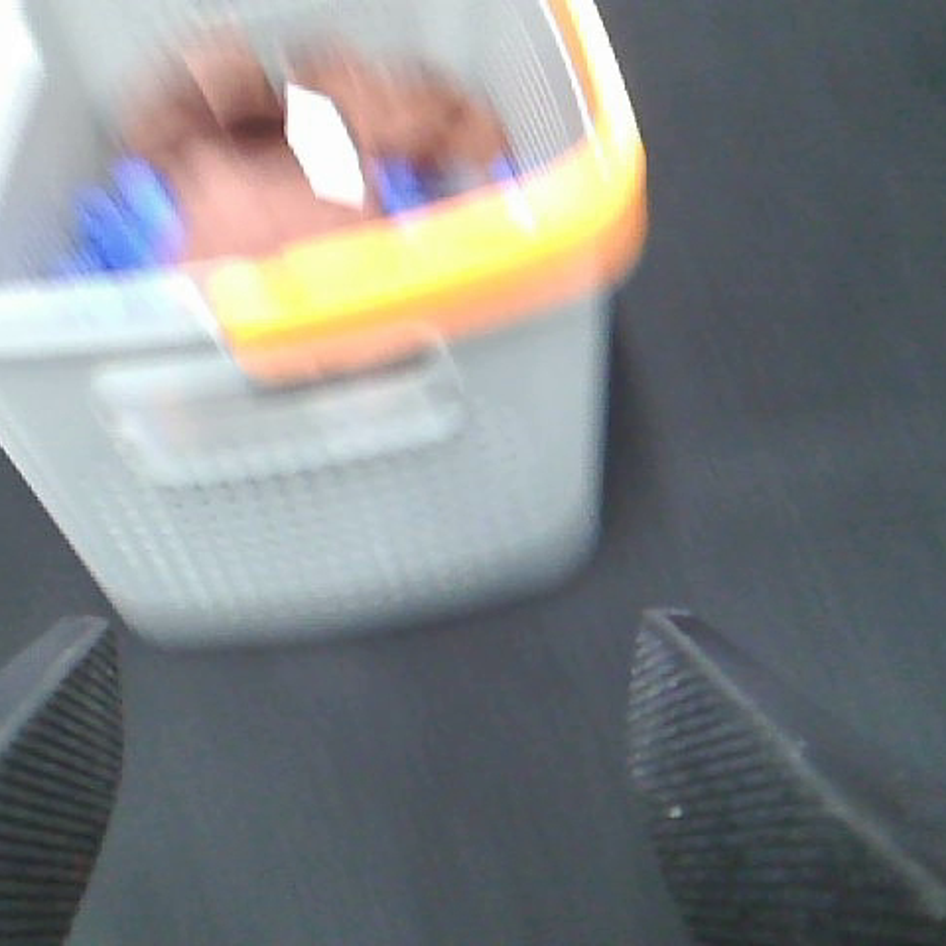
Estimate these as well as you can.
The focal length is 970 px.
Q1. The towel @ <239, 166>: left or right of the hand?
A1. left

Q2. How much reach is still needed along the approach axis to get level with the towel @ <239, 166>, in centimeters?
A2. ~43.2 cm

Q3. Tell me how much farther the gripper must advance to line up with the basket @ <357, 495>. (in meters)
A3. ~0.242 m

